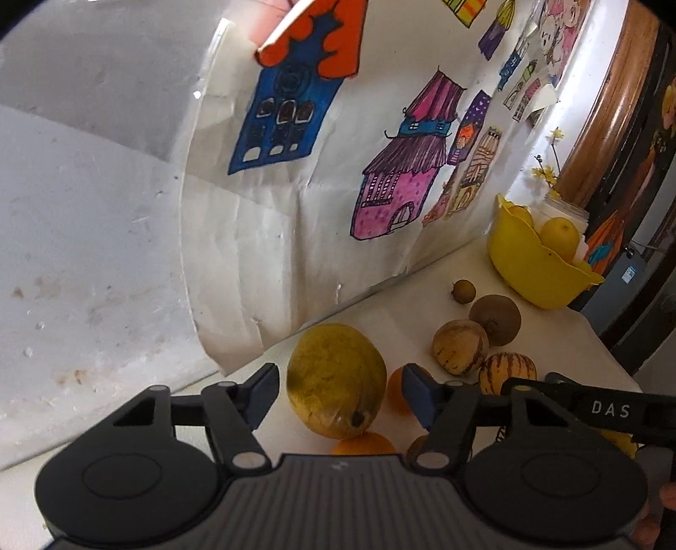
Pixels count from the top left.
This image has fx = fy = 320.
distance from camera to the small brown fruit at x=464, y=291 (centimeters) ... 33
pixel of the large yellow-green fruit ... x=336, y=379
